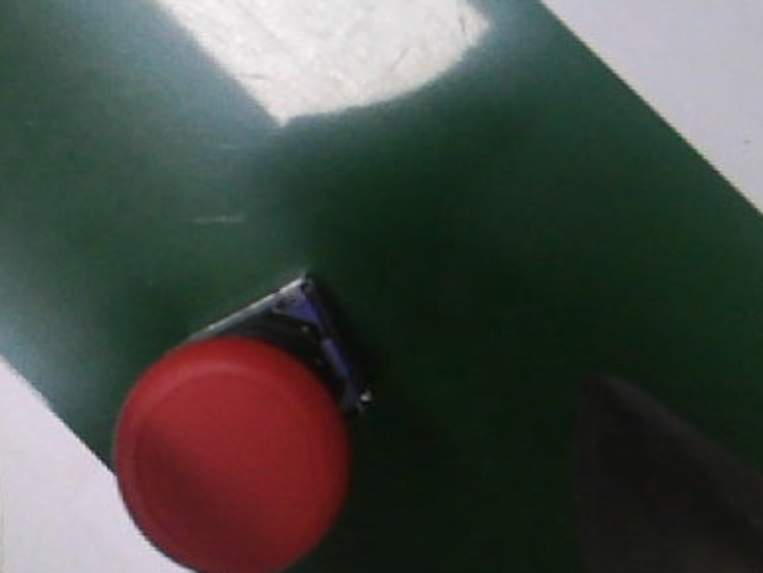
what depth is the red button @ (232, 445) at
Give it in millimetres.
Around 134 mm
lateral offset of the red button @ (232, 445) from the gripper fingers, in millimetres?
9 mm to the left
